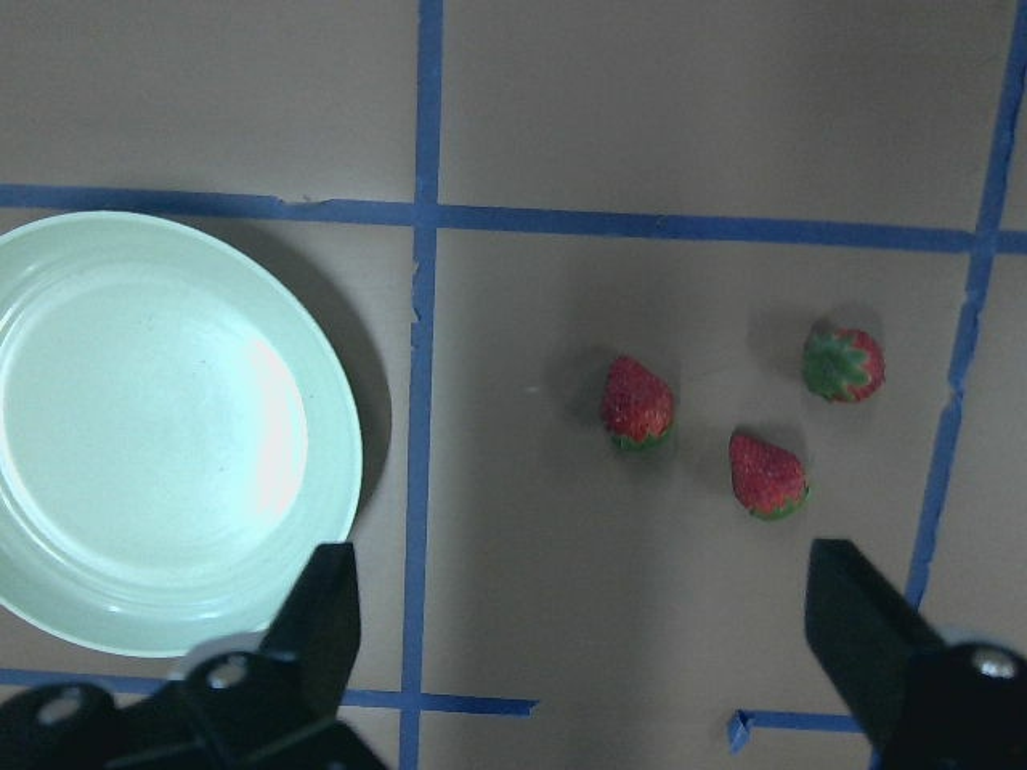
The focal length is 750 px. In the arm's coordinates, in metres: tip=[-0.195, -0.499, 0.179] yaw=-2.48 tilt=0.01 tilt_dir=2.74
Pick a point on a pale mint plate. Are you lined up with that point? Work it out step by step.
Pale mint plate: at (180, 432)
Spot straight below the gripper: (558, 381)
Offset right in the picture ≈ -0.167 m
Offset up in the picture ≈ -0.019 m
Picture right, in the arm's axes = (cos(yaw), sin(yaw)) = (cos(-2.48), sin(-2.48)) = (-0.789, -0.614)
Picture up, in the arm's axes = (-sin(yaw), cos(yaw)) = (0.614, -0.789)
Move = offset right · picture right + offset up · picture up = -0.167 · (-0.789, -0.614) + (-0.019) · (0.614, -0.789) = (0.120, 0.118) m
Target = tip + move = (-0.195, -0.499) + (0.120, 0.118) = (-0.075, -0.381) m
Distance to move = √(0.120² + 0.118²) = 0.168 m
Lined up (within 0.02 m)? 0.168 ≥ 0.02, so no
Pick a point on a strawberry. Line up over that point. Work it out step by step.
Strawberry: at (636, 409)
Spot straight below the gripper: (558, 381)
Offset right in the picture ≈ 0.031 m
Offset up in the picture ≈ -0.007 m
Picture right, in the arm's axes = (cos(yaw), sin(yaw)) = (cos(-2.48), sin(-2.48)) = (-0.789, -0.614)
Picture up, in the arm's axes = (-sin(yaw), cos(yaw)) = (0.614, -0.789)
Move = offset right · picture right + offset up · picture up = 0.031 · (-0.789, -0.614) + (-0.007) · (0.614, -0.789) = (-0.029, -0.014) m
Target = tip + move = (-0.195, -0.499) + (-0.029, -0.014) = (-0.224, -0.513) m
Distance to move = √((-0.029)² + (-0.014)²) = 0.032 m
Lined up already (within 0.02 m)? 0.032 ≥ 0.02, so no
